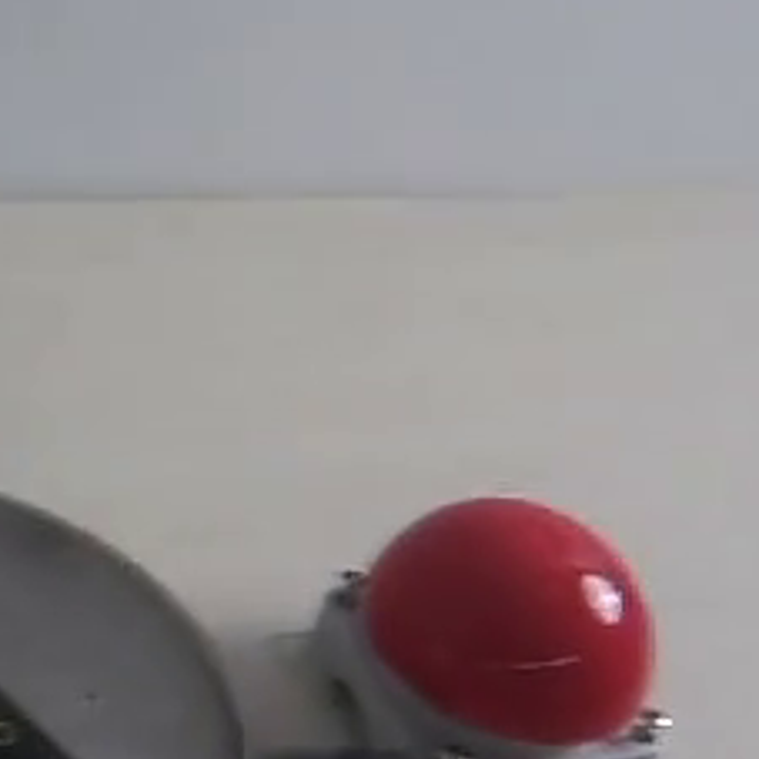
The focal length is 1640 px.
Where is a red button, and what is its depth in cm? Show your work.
Location: (503, 606)
Edges: (373, 571), (649, 663)
Size in pixels = sqrt((649 - 373)^2 + (663 - 571)^2) = 291 px
True size: about 8.6 cm
Depth = focal length * true size / size in pixels = 1640 * 8.6 / 291 = 48.5 cm
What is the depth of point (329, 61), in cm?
72.9
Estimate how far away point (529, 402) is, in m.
0.683
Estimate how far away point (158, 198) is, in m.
0.731
